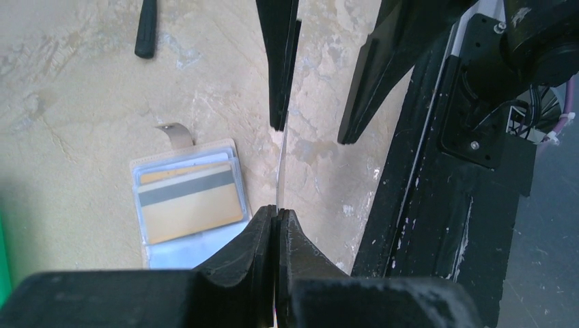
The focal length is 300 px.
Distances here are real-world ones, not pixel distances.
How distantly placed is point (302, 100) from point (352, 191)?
11.5 cm

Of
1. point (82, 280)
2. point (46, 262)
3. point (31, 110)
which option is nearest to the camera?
point (82, 280)

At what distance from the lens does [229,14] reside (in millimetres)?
348

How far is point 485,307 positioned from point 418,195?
12.3 cm

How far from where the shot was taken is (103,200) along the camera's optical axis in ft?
0.91

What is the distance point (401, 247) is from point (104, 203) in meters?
0.29

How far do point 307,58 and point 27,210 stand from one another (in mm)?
320

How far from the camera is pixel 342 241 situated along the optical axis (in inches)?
11.56

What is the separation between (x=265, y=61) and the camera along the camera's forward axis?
0.34 metres

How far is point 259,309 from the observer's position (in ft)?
0.22

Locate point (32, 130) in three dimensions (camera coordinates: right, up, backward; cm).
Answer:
(-25.8, 3.5, -28.9)

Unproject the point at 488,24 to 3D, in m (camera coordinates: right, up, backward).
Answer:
(0.248, 0.178, -0.369)

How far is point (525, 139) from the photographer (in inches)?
13.27

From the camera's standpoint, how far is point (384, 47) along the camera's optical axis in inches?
4.68

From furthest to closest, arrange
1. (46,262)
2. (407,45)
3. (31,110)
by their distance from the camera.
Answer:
(31,110), (46,262), (407,45)

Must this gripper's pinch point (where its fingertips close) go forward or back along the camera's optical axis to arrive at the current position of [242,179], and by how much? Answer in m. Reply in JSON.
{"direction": "forward", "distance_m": 0.147}

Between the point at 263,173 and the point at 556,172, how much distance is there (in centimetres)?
33.0

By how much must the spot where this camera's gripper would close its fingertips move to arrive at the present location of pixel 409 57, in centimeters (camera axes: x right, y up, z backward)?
(5.3, 6.7, 3.3)

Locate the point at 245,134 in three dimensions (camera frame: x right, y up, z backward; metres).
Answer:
(-0.050, 0.033, -0.311)

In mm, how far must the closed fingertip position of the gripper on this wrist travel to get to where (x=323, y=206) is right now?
158

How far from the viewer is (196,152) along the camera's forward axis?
11.29 inches

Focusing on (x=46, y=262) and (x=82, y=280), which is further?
(x=46, y=262)

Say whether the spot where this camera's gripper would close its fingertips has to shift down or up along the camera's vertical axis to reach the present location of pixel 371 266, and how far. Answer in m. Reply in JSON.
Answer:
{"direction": "down", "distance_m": 0.076}

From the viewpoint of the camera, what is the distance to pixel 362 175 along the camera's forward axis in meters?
0.31

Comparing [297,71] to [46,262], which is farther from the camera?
[297,71]

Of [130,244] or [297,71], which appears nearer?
[130,244]

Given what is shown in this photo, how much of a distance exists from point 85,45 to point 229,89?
16.5cm
